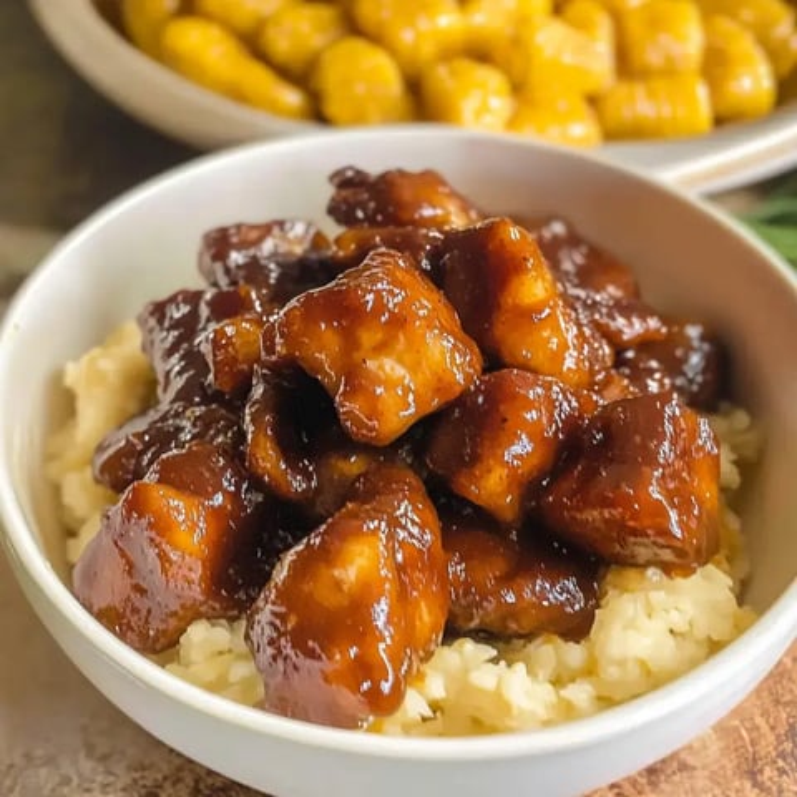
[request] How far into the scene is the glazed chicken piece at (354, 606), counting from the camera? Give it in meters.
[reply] 0.36
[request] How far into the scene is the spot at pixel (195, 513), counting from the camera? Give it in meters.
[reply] 0.39
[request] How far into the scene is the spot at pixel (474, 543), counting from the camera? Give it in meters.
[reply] 0.39
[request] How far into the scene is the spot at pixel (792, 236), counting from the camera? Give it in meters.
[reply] 0.54
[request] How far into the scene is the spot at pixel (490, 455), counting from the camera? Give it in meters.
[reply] 0.39
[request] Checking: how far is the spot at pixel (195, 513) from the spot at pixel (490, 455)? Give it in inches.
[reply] 2
